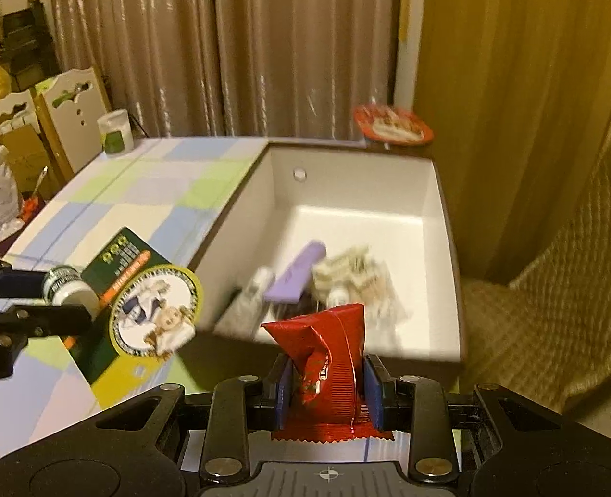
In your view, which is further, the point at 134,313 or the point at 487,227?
the point at 487,227

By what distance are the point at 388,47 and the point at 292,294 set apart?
135.4 centimetres

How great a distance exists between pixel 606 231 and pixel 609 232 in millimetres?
10

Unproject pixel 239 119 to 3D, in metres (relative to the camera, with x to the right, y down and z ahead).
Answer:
(-0.342, -0.660, 1.736)

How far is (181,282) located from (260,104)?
1659 millimetres

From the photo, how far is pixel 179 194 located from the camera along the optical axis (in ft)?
2.154

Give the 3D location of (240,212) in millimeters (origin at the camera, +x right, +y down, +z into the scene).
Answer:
(-81, -45, 439)

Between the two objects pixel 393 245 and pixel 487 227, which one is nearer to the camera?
pixel 393 245

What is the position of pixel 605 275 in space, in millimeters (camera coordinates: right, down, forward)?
(603, 41, 536)

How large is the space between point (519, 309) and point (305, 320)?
89.2 centimetres

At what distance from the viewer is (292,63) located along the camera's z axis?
1545 millimetres

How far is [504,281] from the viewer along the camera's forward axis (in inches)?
39.32

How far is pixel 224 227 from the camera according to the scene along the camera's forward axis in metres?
0.394

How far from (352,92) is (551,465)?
1696mm

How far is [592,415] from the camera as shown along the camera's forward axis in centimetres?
56.7

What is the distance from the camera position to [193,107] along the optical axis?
1728 millimetres

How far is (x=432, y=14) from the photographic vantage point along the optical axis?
594 millimetres

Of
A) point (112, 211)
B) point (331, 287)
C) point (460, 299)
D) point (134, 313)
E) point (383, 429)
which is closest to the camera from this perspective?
point (383, 429)

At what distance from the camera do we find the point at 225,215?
0.398 meters

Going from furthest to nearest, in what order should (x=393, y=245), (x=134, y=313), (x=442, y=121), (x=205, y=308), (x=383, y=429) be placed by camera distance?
(x=442, y=121) → (x=393, y=245) → (x=205, y=308) → (x=134, y=313) → (x=383, y=429)

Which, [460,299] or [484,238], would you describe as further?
[484,238]

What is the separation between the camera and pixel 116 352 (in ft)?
0.599

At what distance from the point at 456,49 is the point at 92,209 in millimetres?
822
